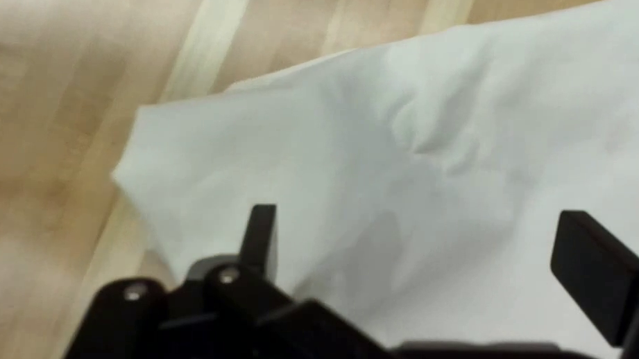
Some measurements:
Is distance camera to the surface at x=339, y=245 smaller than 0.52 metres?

Yes

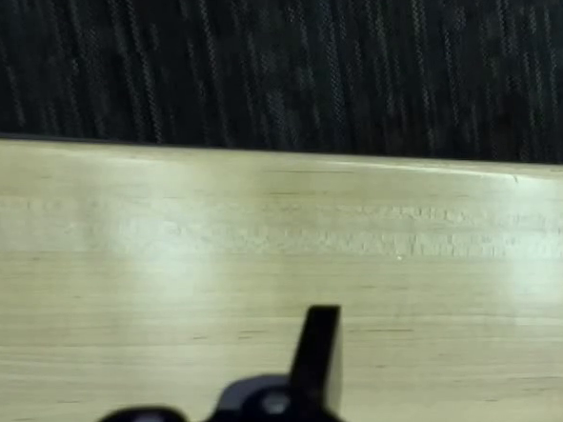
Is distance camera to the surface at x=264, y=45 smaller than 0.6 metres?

No

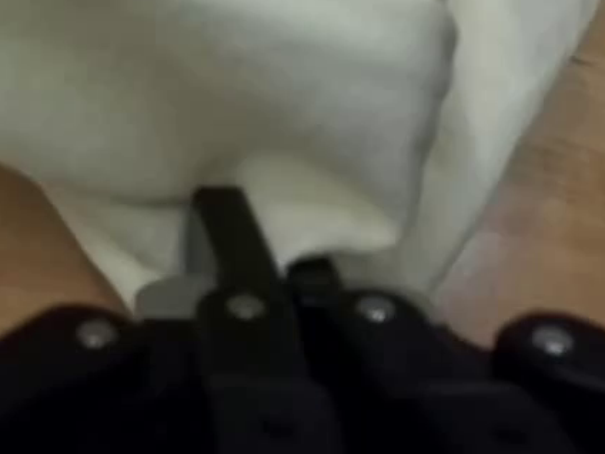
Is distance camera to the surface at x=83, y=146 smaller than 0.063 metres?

No

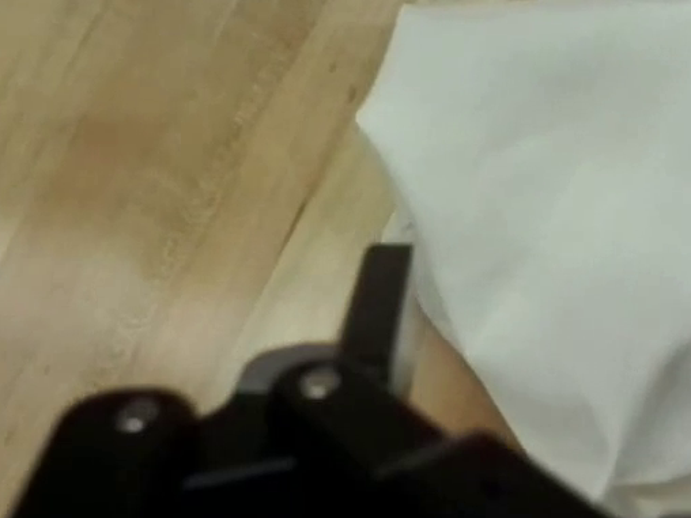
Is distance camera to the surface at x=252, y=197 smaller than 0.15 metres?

No

